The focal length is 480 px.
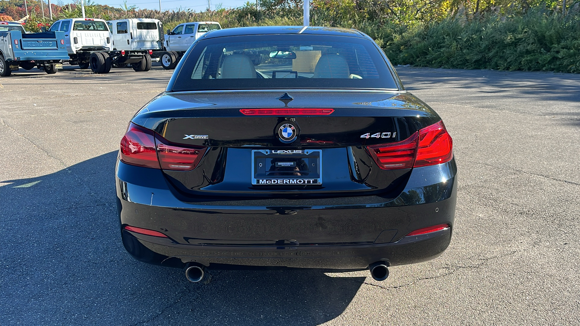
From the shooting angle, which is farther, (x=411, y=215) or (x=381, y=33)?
(x=381, y=33)

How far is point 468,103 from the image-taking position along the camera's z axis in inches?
401

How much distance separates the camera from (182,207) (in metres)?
2.35

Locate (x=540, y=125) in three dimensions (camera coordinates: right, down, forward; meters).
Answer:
(4.03, -0.60, 7.68)

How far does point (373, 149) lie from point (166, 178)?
3.43ft

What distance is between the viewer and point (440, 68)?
19766 millimetres

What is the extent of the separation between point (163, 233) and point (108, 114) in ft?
26.3

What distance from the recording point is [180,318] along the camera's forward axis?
2.64 meters

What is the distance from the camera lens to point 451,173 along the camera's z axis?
2564mm

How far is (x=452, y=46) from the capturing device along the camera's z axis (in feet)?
64.3

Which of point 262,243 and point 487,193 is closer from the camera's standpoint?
point 262,243

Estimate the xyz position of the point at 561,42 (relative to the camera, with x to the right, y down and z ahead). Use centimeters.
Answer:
(968, -431, 1705)

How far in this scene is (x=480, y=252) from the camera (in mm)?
3434

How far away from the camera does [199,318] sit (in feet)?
8.66

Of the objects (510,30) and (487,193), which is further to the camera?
(510,30)

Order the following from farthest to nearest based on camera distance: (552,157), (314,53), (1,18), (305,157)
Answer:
1. (1,18)
2. (552,157)
3. (314,53)
4. (305,157)

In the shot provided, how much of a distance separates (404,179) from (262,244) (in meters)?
0.78

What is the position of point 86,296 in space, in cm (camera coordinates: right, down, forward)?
(-122, 80, 287)

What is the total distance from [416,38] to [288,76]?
19767mm

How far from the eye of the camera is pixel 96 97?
40.4 feet

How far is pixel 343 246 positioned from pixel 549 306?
1.32 meters

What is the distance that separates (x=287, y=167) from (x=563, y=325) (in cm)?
169

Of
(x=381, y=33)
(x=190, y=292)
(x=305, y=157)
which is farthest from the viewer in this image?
(x=381, y=33)
